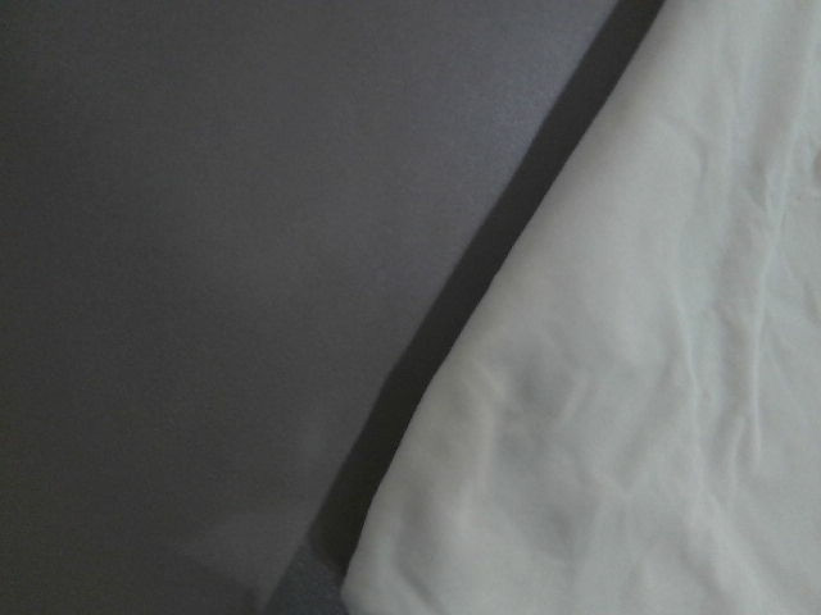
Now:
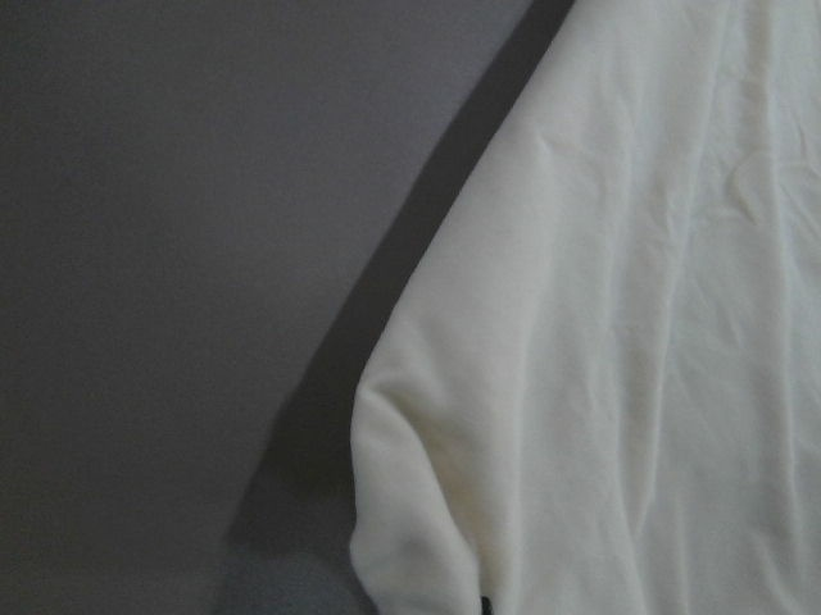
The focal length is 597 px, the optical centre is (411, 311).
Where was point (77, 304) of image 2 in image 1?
[213, 291]
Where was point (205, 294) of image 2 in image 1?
[333, 279]
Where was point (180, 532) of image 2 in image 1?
[313, 519]
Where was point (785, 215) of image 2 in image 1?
out of view
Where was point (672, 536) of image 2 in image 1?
[765, 514]
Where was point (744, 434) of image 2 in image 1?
out of view
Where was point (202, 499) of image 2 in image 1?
[333, 485]
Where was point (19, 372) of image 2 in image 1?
[160, 361]
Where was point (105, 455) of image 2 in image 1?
[243, 444]
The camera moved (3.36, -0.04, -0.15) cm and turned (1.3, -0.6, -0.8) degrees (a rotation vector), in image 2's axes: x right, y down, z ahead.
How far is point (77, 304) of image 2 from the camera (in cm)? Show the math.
Same point in image 1: (213, 291)
Lens distortion: small
With the camera's turn undone = (213, 291) rotated by (-1.3, 0.6, 0.8) degrees = (220, 302)
Disparity in x = 220 - 77 = 143 px
Pixels from centre = 220 - 411 = -191 px
Depth = (focal length * move right - pixels from centre * move ahead) / disparity = (597 * 3.36 - (-191) * (-0.15)) / 143 = (2005.92 - 28.65) / 143 = 1977.27 / 143 = 13.8 cm
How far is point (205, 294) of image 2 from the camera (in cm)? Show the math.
Same point in image 1: (333, 279)
Lens distortion: small
With the camera's turn undone = (333, 279) rotated by (-1.3, 0.6, 0.8) degrees = (340, 292)
Disparity in x = 340 - 205 = 135 px
Pixels from centre = 340 - 411 = -71 px
Depth = (focal length * move right - pixels from centre * move ahead) / disparity = (597 * 3.36 - (-71) * (-0.15)) / 135 = (2005.92 - 10.65) / 135 = 1995.27 / 135 = 14.8 cm
